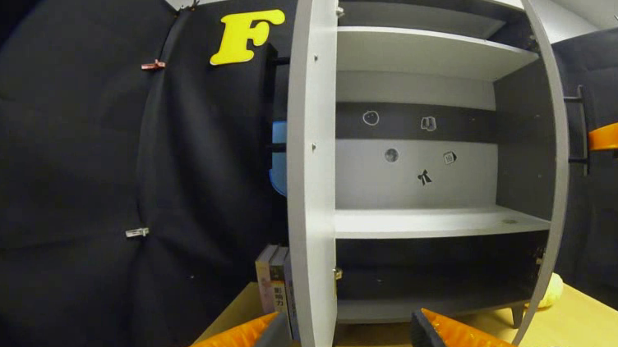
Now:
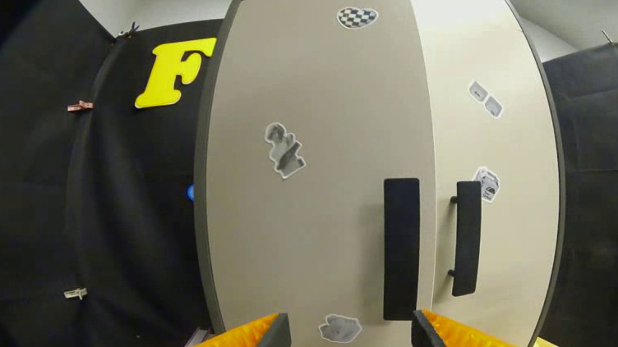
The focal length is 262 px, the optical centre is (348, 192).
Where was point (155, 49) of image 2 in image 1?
[223, 19]
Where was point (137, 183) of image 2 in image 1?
[214, 128]
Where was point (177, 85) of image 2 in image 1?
[249, 47]
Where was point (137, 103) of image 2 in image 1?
[212, 61]
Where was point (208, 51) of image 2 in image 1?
[276, 20]
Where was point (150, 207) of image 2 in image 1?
[226, 147]
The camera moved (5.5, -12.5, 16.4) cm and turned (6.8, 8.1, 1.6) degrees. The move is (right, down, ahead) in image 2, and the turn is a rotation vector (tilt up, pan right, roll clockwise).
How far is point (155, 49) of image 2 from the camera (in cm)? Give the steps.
Same point in image 1: (223, 19)
Lens distortion: too large to triangulate
Depth ≈ 66.1 cm
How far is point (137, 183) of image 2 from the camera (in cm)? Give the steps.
Same point in image 1: (214, 128)
Lens distortion: too large to triangulate
Depth ≈ 64.8 cm
